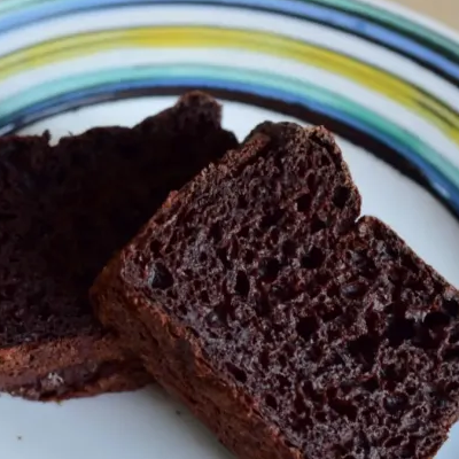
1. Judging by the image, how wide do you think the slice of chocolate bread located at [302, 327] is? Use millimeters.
It's about 85 millimeters across.
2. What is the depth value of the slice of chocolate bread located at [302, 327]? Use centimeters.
Its depth is about 38.7 centimeters.
